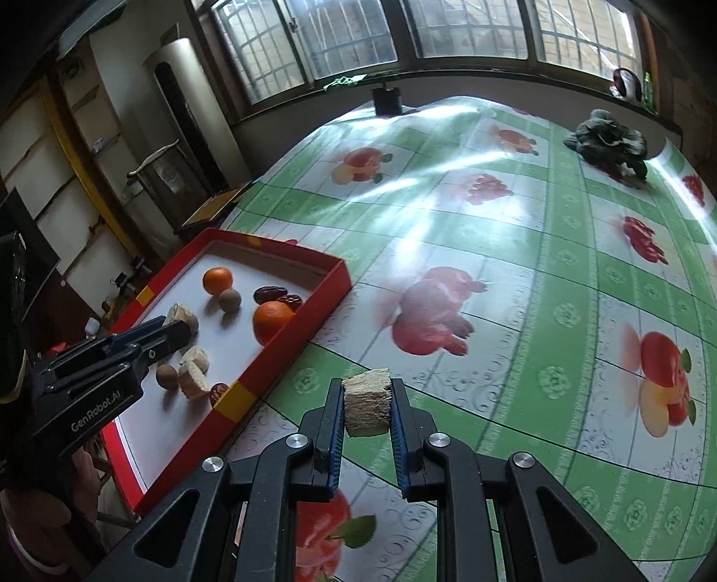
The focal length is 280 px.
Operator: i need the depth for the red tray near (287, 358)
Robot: About 0.200 meters
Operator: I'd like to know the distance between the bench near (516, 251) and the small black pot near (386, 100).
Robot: About 0.434 meters
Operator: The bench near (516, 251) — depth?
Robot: About 0.219 meters
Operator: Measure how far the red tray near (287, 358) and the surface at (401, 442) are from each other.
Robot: About 0.136 meters
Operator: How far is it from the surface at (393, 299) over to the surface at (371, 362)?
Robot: About 0.058 meters
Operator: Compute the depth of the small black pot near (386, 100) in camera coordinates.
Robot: About 0.421 meters
